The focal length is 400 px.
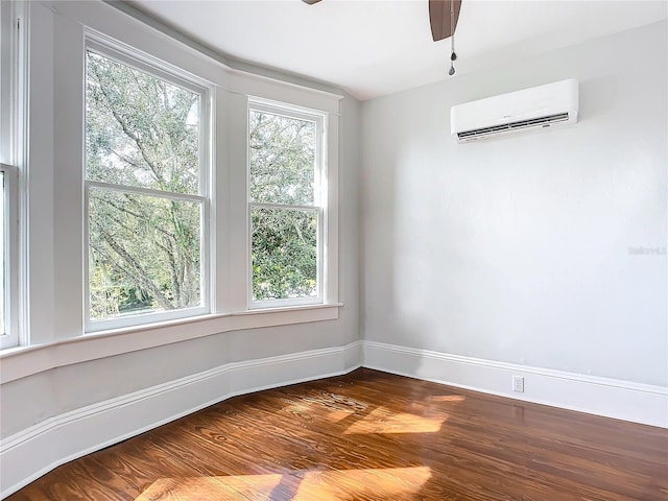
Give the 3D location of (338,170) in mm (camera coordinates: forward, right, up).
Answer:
(3738, 44, 748)

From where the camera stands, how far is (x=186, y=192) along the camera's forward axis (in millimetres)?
2873

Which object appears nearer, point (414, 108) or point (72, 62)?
point (72, 62)

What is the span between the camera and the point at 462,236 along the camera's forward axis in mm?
3371

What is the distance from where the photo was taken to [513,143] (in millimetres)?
3107

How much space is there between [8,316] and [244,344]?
1584 mm

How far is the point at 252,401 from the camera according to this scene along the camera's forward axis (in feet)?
9.90

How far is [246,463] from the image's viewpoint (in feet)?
7.00

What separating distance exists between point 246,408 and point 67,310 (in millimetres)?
1359

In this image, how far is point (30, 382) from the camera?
1975mm

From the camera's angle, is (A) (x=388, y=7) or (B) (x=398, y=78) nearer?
(A) (x=388, y=7)

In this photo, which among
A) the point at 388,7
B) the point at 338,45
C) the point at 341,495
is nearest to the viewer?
the point at 341,495

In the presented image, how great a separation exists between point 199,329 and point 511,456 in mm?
2134

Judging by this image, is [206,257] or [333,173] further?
[333,173]

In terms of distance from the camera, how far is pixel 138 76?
257 centimetres

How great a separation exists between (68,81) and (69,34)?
0.25 m

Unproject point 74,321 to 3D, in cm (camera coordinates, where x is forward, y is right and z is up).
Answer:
(218, -142, -39)

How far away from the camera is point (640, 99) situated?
2.64 meters

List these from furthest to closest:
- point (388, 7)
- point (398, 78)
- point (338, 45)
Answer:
point (398, 78) > point (338, 45) > point (388, 7)

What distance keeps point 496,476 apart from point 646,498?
0.64 meters

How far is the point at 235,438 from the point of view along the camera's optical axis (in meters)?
2.41

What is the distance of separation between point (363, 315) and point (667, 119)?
2.76m

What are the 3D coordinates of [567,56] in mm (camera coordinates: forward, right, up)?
(2885, 1687, 1400)
